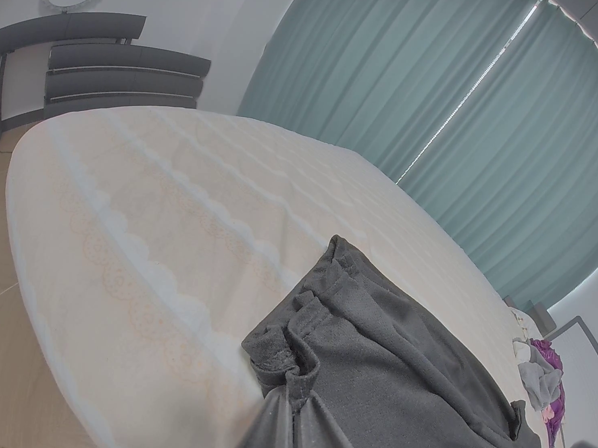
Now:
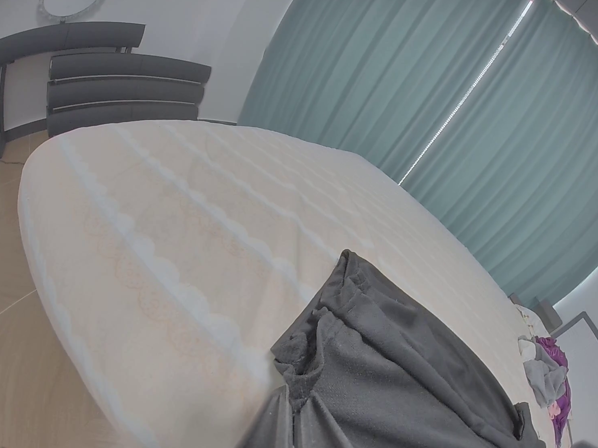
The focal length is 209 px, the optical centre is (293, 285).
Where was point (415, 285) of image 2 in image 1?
[409, 279]
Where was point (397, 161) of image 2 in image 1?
[395, 160]
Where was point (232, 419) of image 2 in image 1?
[193, 413]
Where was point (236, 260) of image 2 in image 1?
[213, 240]
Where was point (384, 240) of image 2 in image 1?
[377, 232]
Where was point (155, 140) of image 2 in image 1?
[144, 123]
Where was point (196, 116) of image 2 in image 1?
[192, 108]
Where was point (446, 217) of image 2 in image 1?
[443, 218]
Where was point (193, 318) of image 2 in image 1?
[159, 297]
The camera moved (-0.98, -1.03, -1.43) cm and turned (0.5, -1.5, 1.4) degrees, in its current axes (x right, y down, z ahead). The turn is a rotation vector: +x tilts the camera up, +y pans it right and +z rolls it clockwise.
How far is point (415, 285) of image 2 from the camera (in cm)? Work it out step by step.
Match in image 1: (409, 279)
Lens distortion: too large to triangulate
Depth: about 28.8 cm
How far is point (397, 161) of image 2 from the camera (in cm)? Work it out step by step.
Match in image 1: (395, 160)
Lens distortion: too large to triangulate
Depth: about 130.4 cm
